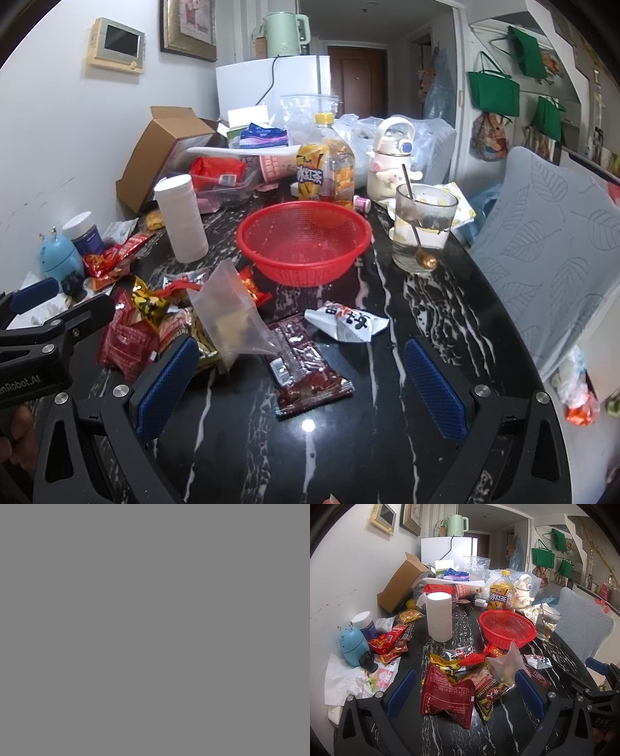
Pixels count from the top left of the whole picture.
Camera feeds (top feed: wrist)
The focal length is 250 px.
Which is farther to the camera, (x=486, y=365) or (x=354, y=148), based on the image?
(x=354, y=148)

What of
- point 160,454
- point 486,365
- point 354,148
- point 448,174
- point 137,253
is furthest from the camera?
point 448,174

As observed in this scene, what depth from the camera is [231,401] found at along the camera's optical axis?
186mm

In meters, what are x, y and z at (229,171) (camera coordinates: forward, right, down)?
(0.530, -0.182, -0.184)

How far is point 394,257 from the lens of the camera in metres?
0.35

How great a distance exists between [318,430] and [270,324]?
0.13 meters

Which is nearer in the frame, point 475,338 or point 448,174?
point 475,338

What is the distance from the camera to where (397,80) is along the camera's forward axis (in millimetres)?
2770

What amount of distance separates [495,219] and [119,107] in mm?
1031

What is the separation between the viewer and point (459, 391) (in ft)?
0.21

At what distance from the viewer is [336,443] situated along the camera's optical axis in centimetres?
15.5

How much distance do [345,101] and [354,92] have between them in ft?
0.68

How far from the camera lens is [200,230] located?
0.37 metres

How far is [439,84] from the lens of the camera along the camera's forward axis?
1574mm

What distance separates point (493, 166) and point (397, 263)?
1931 mm

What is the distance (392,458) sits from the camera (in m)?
0.14

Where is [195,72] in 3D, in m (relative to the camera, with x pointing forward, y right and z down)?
(0.799, -0.493, -0.802)
